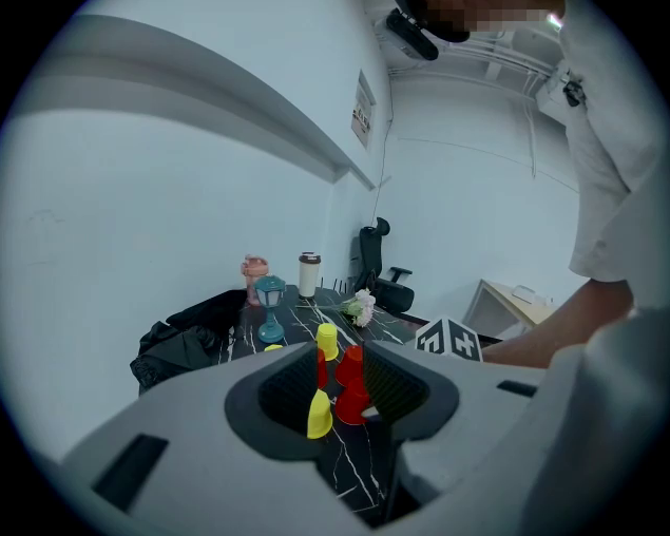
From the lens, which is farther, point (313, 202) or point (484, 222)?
point (484, 222)

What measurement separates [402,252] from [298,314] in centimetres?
148.2

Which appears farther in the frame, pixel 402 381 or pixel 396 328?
pixel 396 328

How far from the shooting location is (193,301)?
47.2cm

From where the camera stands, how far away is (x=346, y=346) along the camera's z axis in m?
0.44

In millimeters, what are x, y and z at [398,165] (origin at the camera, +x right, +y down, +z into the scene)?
(686, -1120, 1475)

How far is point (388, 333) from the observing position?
1.671 ft

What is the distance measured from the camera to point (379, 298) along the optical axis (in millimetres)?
1367

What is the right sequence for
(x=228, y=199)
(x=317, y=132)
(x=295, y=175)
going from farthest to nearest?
1. (x=295, y=175)
2. (x=317, y=132)
3. (x=228, y=199)

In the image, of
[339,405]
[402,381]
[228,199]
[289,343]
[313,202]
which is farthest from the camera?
[313,202]

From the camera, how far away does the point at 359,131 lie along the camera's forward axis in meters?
1.00

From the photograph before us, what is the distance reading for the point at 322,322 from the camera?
53.1cm

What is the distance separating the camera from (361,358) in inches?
12.05

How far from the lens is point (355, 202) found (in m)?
1.32

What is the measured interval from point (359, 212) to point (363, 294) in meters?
1.09

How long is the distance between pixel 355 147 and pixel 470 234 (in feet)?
4.68

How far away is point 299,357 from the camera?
0.09 meters

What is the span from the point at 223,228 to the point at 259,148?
366mm

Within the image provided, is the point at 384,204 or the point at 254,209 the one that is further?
the point at 384,204

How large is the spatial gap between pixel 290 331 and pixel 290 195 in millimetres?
677

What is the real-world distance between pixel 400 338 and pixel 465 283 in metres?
1.56

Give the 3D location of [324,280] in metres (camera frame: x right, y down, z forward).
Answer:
(-0.087, 0.101, 1.310)

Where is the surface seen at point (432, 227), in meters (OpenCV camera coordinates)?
(1.026, -0.428, 1.496)
